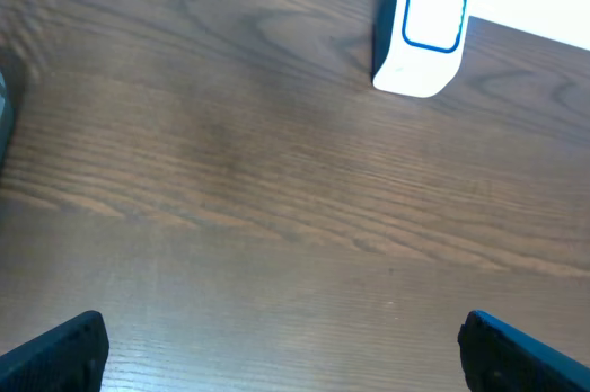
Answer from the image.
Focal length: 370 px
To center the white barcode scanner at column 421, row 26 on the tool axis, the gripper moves 15.4 centimeters right and 7.1 centimeters up.
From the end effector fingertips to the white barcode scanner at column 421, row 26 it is 41.2 centimeters.
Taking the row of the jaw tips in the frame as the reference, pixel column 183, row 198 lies above it.
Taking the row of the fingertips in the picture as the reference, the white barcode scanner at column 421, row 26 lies above it.
